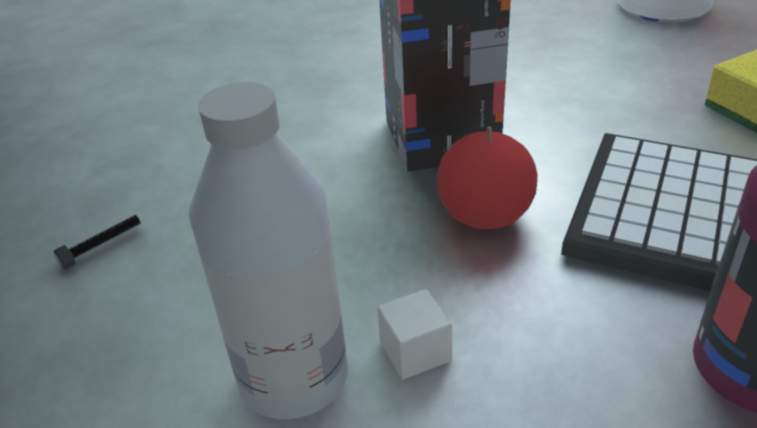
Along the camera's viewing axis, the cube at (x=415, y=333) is 0.363 meters out.
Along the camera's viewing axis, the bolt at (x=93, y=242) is 0.468 meters out.
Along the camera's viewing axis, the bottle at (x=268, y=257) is 0.294 meters out.
